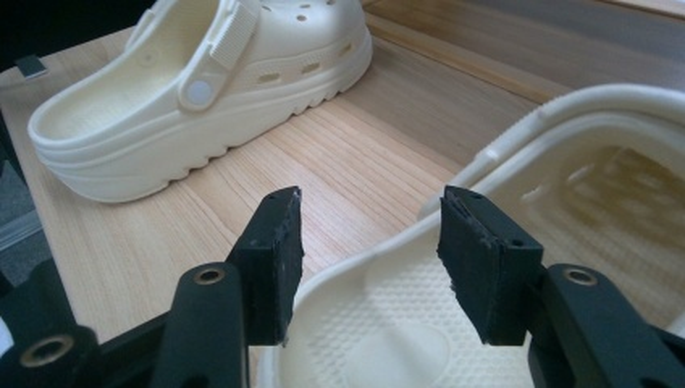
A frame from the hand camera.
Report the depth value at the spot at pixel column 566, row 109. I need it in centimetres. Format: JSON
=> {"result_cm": 11.6}
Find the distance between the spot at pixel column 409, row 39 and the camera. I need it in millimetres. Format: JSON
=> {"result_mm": 341}
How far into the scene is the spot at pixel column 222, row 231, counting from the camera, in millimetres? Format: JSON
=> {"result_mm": 214}
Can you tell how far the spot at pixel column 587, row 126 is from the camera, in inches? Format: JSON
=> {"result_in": 4.5}
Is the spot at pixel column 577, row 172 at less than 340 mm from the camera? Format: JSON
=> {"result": true}
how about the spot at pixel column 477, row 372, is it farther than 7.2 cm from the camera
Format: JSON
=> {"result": true}
